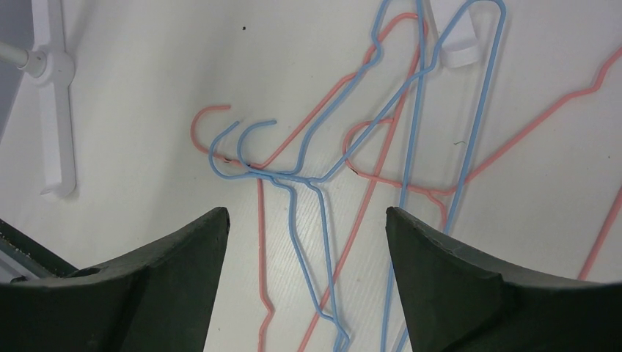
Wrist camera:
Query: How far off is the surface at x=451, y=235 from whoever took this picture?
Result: 0.285 m
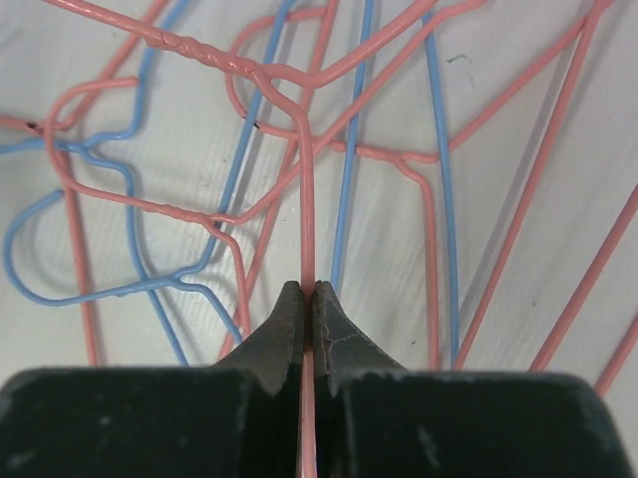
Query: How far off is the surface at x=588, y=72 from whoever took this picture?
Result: 0.193 m
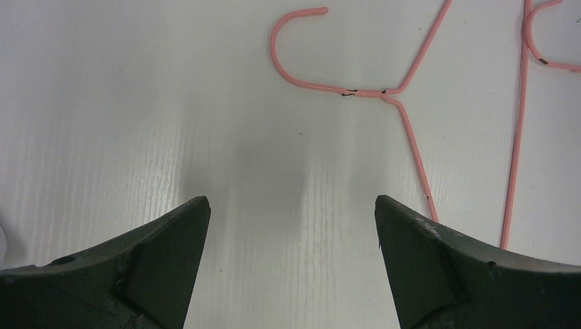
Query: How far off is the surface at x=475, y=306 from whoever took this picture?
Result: 0.068 m
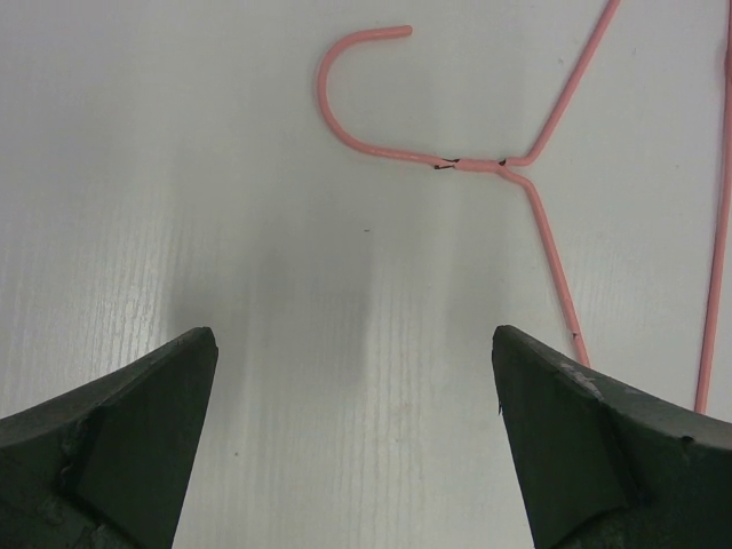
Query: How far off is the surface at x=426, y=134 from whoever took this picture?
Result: 0.221 m
